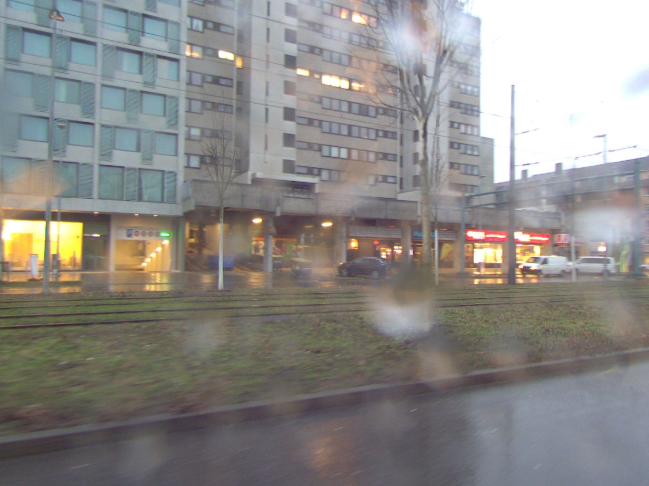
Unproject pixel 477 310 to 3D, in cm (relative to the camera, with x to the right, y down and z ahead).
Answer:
(341, 146, 1047)

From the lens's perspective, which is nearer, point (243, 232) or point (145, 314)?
point (145, 314)

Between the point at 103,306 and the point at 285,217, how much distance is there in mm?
36740

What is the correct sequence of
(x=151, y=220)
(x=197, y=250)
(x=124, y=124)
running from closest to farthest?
(x=124, y=124)
(x=151, y=220)
(x=197, y=250)

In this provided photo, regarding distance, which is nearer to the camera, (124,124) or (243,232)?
(124,124)

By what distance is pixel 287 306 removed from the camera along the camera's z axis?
1075cm

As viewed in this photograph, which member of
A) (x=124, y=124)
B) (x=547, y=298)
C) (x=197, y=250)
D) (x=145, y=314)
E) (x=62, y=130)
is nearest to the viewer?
(x=145, y=314)

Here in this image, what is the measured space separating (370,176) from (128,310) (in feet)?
168

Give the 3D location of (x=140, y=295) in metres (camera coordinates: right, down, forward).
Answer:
(-4.87, 1.34, 12.47)

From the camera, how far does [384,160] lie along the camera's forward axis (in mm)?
59411

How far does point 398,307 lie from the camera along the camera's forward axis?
33.6 feet

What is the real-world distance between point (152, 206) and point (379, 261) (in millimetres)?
17678

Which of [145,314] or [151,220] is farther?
[151,220]

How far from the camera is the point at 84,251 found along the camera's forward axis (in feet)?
115

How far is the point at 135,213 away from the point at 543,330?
113 ft

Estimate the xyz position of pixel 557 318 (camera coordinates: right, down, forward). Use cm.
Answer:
(467, 145, 938)

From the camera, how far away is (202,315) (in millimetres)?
8635

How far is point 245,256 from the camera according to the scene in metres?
44.9

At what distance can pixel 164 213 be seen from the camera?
37655mm

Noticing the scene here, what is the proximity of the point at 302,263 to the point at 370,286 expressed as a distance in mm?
17160

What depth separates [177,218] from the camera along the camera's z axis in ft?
125

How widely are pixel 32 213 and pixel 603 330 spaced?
3614 cm

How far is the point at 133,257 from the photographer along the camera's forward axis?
53613 mm
